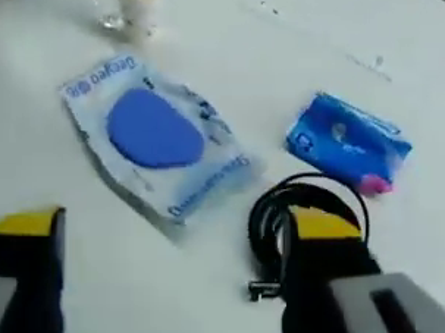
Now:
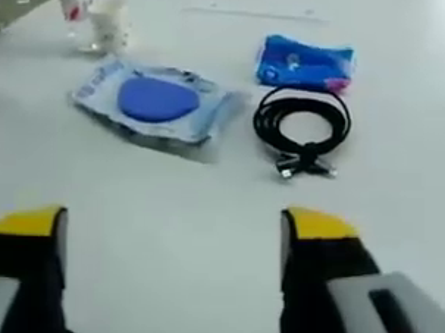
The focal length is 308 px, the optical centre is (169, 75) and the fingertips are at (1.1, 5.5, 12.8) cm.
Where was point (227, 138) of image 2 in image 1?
[214, 220]
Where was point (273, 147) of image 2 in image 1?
[257, 260]
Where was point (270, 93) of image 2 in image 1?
[290, 177]
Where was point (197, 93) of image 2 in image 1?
[204, 139]
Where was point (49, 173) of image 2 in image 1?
[4, 183]
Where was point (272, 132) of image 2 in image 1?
[264, 242]
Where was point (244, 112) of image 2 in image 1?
[249, 188]
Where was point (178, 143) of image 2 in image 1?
[151, 210]
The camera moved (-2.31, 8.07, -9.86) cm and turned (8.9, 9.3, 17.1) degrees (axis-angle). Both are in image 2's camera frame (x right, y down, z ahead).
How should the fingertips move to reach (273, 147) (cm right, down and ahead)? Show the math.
Same point in image 1: (257, 260)
Lens distortion: too large to triangulate
Depth ≈ 28.6 cm
Right of the camera ≈ 10.3 cm
Down from the camera ≈ 7.1 cm
From the fingertips = (right, down, depth) - fingertips = (10.3, 7.1, 28.6) - (1.1, 5.5, 12.8) = (9.2, 1.6, 15.8) cm
Would closing now pinch that exact spot? no
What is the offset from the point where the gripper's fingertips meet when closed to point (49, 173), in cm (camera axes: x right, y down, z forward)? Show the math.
Same point in image 1: (4, 183)
Lens distortion: too large to triangulate
Depth ≈ 30.9 cm
Right of the camera ≈ -13.3 cm
Down from the camera ≈ 10.9 cm
From the fingertips = (right, down, depth) - fingertips = (-13.3, 10.9, 30.9) - (1.1, 5.5, 12.8) = (-14.4, 5.4, 18.1) cm
Would closing now pinch that exact spot? no
